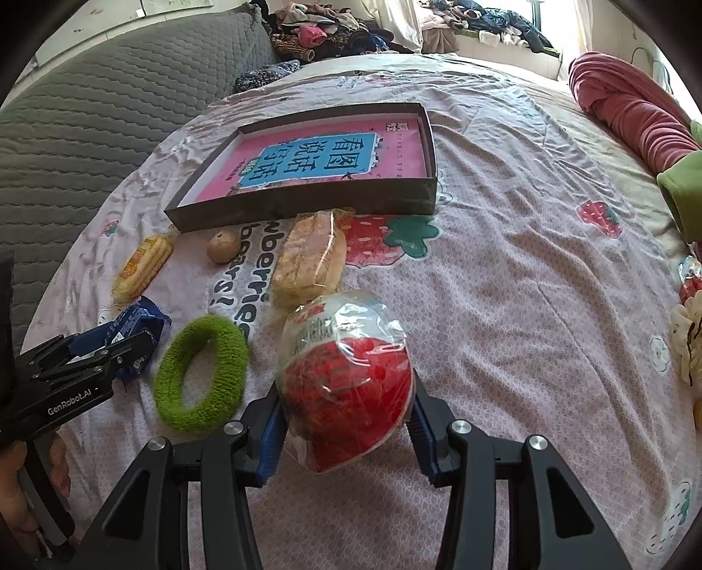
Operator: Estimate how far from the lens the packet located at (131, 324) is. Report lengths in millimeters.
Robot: about 167 mm
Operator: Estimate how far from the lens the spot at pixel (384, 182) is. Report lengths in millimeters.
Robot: about 200 mm
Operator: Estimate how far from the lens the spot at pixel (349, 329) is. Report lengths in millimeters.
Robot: about 91 mm
